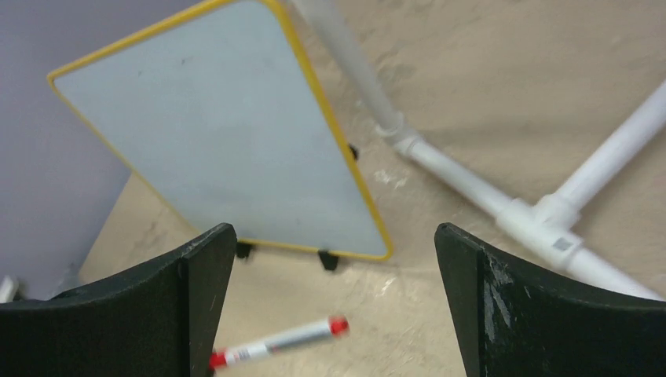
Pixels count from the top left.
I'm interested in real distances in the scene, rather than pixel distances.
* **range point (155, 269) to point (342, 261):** 13.1 inches
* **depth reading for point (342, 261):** 16.4 inches
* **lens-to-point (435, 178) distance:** 15.6 inches
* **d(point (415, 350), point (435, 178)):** 7.3 inches
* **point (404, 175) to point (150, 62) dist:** 11.3 inches
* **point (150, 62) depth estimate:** 11.4 inches
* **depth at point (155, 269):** 3.7 inches
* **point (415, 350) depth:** 13.3 inches
